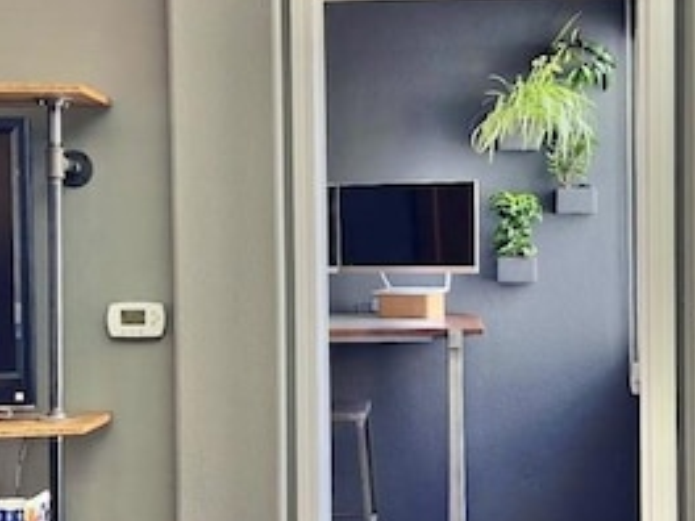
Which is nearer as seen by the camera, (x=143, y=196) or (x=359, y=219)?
(x=143, y=196)

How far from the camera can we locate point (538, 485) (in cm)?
469

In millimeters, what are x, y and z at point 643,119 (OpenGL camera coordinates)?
(768, 365, -2871)

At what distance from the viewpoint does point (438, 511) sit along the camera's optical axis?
15.6ft

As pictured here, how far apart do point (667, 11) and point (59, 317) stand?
5.65 ft

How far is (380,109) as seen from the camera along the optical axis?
4.76 meters

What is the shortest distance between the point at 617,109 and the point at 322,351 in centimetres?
226

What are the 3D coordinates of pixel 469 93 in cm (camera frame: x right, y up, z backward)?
(52, 70, -472)

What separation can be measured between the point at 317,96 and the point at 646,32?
87 centimetres

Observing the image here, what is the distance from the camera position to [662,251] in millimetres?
2857

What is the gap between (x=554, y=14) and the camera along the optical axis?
4.68m

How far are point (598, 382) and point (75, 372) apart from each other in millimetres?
2436

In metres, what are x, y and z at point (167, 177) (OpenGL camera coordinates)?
(-0.48, 0.22, -3.02)

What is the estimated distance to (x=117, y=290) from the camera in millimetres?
3027

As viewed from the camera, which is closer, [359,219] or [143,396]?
[143,396]

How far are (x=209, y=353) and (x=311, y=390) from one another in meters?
0.28

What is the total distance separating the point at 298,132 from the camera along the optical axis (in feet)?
9.69

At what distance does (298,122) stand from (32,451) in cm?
113

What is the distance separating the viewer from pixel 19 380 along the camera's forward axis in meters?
2.83

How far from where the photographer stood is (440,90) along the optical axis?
4.74 metres

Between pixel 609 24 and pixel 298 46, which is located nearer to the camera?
pixel 298 46
